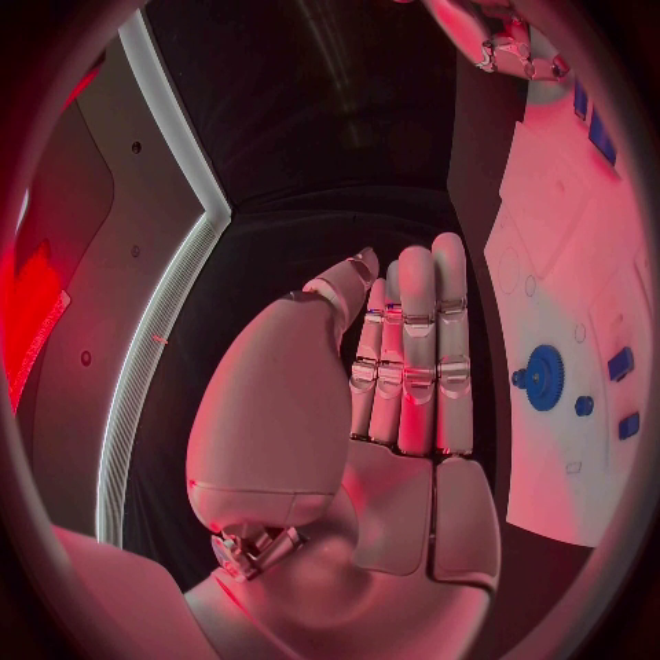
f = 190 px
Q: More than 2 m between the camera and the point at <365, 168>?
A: nope
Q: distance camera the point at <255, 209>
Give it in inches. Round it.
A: 50 in
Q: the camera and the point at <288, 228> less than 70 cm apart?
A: nope
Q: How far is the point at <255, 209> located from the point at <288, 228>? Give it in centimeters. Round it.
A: 49 cm
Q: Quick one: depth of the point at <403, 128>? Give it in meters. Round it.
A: 0.69 m
